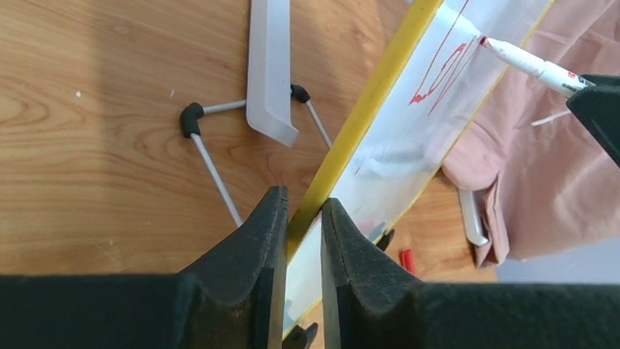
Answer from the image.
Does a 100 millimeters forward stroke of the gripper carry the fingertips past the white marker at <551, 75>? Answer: yes
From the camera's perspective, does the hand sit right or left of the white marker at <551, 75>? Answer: left
